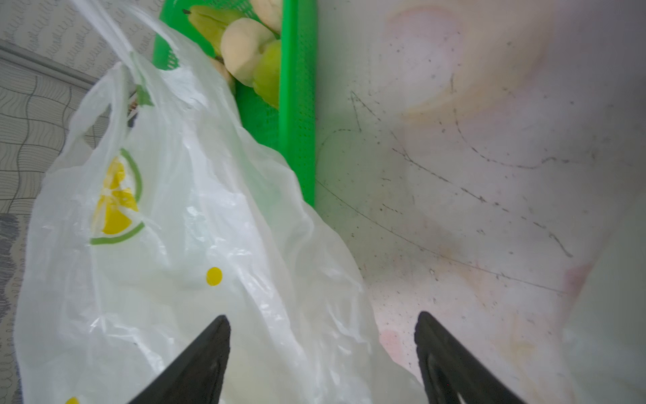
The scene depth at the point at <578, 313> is 15.4 centimeters.
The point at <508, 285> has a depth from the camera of 17.4 centimeters.
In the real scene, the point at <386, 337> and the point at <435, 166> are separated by 15.8 centimeters, point to point.
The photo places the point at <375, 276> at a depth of 22.8 centimeters.
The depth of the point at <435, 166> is 20.8 centimeters.
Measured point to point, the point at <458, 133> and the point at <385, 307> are 16.5 centimeters apart.
